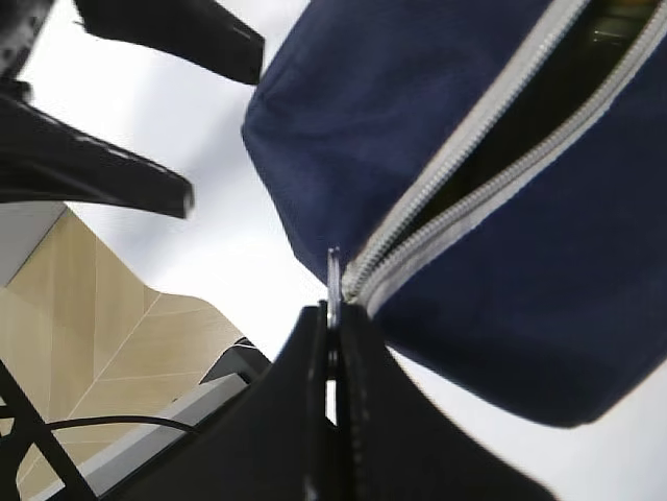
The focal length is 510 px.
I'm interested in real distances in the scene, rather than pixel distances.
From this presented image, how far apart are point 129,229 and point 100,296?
3.797 ft

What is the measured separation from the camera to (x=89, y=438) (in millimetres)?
1380

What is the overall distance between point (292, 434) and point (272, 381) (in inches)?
0.63

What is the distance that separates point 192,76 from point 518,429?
0.344 metres

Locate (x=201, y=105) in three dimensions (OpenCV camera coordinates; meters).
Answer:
(-0.106, -0.099, 0.405)

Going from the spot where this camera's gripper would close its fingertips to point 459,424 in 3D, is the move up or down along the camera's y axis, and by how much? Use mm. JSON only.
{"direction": "down", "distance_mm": 89}

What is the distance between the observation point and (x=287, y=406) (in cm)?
7.7

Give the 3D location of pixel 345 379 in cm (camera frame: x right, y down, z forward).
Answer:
(0.2, 2.6, 9.1)

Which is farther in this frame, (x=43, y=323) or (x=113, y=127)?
(x=43, y=323)

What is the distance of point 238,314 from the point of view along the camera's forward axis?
0.365 m

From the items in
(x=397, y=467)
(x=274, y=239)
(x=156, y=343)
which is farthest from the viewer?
(x=156, y=343)

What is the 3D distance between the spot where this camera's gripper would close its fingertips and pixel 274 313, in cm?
24.0

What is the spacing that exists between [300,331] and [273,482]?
0.045m

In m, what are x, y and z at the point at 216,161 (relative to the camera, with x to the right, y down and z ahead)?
(-0.092, -0.054, 0.392)

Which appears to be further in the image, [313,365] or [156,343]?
[156,343]

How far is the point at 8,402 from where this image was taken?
20.18 inches

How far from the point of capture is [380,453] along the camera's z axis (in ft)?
0.213

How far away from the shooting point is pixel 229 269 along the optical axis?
0.373 m

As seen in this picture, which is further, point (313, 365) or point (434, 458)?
point (313, 365)

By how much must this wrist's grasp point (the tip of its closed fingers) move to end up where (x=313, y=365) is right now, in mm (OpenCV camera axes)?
(-3, -2, -32)

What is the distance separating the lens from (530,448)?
29.1 centimetres

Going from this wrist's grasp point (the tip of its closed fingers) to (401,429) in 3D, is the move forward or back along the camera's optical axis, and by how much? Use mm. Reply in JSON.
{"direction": "back", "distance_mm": 50}

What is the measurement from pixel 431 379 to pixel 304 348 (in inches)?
9.45

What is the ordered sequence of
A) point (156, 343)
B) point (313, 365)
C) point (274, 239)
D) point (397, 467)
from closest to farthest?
point (397, 467)
point (313, 365)
point (274, 239)
point (156, 343)

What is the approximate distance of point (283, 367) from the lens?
0.290 ft

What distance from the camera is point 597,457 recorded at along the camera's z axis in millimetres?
280

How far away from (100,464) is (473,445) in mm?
852
